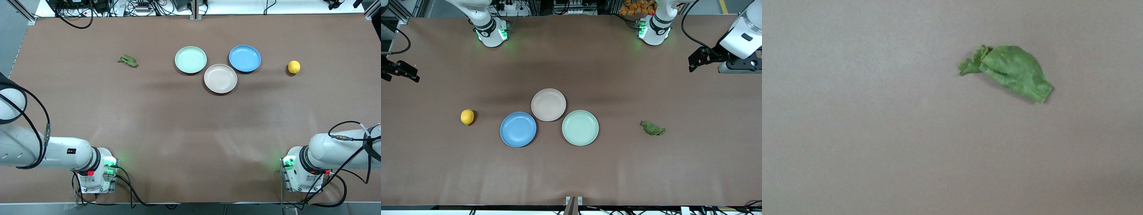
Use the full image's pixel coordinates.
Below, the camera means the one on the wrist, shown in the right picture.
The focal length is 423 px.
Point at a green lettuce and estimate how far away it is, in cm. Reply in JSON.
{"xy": [1009, 72], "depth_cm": 59.7}
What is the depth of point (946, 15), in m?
0.608
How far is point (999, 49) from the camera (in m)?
0.601
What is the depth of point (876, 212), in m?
0.656
